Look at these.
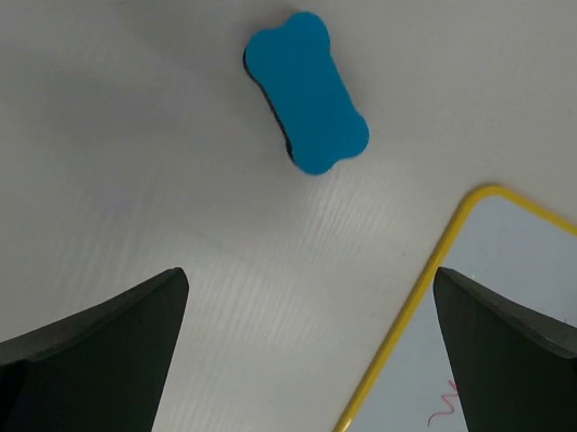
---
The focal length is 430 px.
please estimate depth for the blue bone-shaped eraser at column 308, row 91 20.1 cm
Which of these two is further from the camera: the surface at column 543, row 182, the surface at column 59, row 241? The surface at column 543, row 182
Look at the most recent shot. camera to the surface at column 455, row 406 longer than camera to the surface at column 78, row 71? Yep
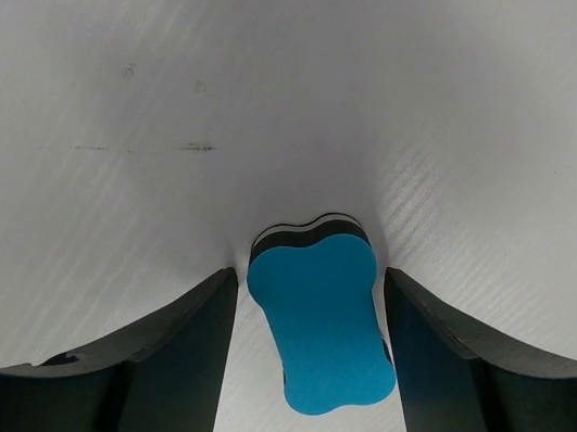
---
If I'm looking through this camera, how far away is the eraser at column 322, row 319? 13.8 cm
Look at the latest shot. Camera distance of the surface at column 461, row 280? 15.1 cm
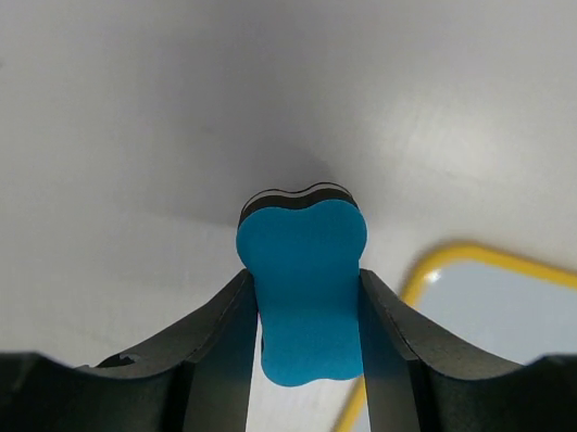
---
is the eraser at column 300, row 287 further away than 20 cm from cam Nope
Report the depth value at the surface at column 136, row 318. 18.4 cm
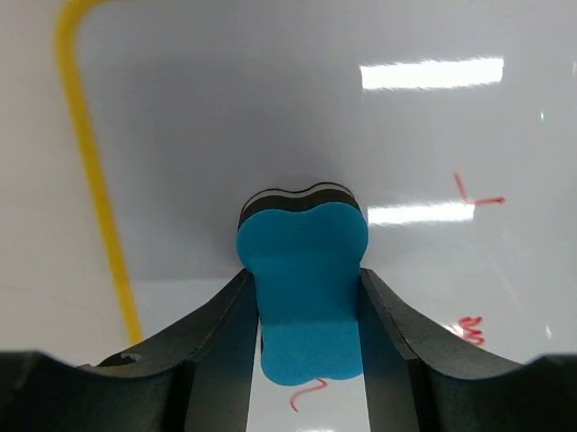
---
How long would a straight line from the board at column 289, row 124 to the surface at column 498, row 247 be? 9.0 cm
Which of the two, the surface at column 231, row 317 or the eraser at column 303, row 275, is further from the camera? The eraser at column 303, row 275
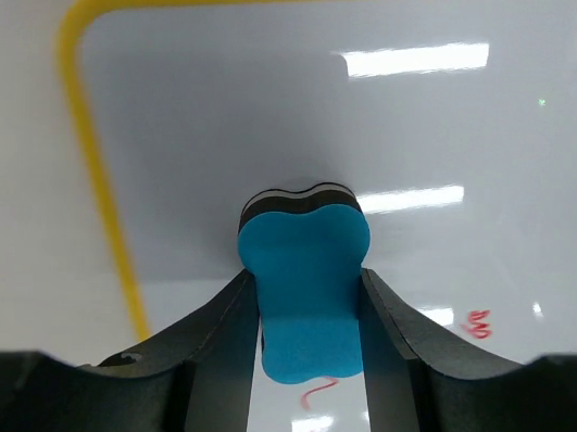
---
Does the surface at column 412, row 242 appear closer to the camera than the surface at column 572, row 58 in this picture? Nope
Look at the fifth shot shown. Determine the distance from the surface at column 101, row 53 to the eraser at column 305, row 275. 8.7 cm
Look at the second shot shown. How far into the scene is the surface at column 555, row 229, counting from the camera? 14.3 cm
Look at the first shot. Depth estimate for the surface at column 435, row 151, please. 23.6 cm
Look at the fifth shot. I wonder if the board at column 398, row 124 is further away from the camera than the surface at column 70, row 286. Nope
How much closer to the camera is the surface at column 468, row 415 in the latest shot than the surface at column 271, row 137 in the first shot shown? 17.1 cm
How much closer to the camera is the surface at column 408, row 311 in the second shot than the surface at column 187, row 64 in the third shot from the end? 3.1 cm
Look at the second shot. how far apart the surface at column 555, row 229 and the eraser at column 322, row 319 8.8 cm
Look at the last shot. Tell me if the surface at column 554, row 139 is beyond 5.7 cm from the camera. Yep
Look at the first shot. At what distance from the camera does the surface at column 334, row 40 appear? 21.2 cm
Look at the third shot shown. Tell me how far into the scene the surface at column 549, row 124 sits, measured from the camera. 14.5 cm
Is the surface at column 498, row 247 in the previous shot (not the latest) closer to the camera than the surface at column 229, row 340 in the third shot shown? Nope
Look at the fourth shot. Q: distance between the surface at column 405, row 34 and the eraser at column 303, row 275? 7.8 cm
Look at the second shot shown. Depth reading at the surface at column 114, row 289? 15.2 cm
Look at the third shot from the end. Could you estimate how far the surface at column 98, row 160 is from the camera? 15.7 cm
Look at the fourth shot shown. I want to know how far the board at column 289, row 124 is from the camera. 13.6 cm
